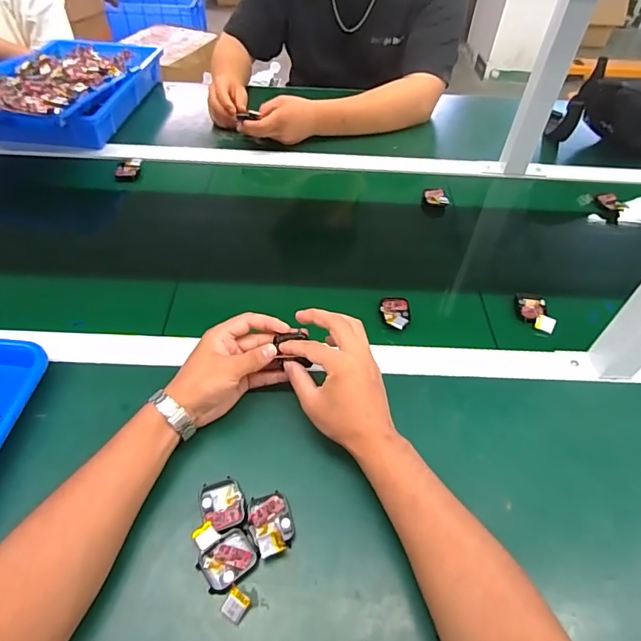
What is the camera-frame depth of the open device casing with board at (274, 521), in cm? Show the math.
Edge pixels: (261, 497), (280, 553)
True span across the view ≈ 5.4 cm
Apparent span = √((280 - 261)² + (553 - 497)²) = 59 px
Focal length ≈ 460 px
Depth = focal length · true span / apparent span = 460 · 5.4 / 59 = 42.1 cm
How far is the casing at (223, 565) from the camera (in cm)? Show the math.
Edge pixels: (205, 579), (252, 542)
True span across the view ≈ 5.1 cm
Apparent span = √((252 - 205)² + (579 - 542)²) = 60 px
Depth = focal length · true span / apparent span = 460 · 5.1 / 60 = 39.1 cm
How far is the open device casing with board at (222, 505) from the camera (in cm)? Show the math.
Edge pixels: (222, 480), (222, 533)
True span across the view ≈ 4.9 cm
Apparent span = 533 - 480 = 53 px
Depth = focal length · true span / apparent span = 460 · 4.9 / 53 = 42.5 cm
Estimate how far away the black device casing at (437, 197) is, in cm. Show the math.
Edge pixels: (423, 198), (448, 198)
True span across the view ≈ 4.2 cm
Apparent span = 448 - 423 = 25 px
Depth = focal length · true span / apparent span = 460 · 4.2 / 25 = 77.3 cm
